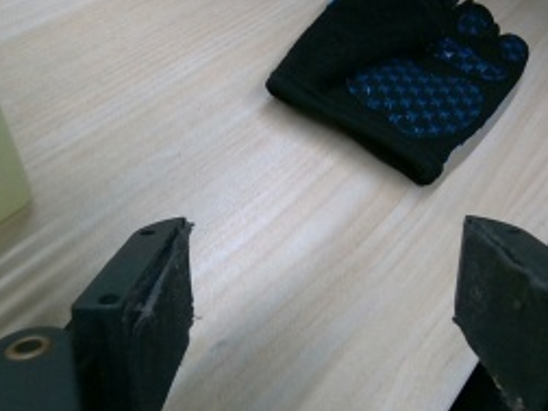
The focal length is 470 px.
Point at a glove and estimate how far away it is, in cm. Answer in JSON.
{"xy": [403, 66], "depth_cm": 19.4}
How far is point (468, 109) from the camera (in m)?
0.183
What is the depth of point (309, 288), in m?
0.142
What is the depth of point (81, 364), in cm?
6.7
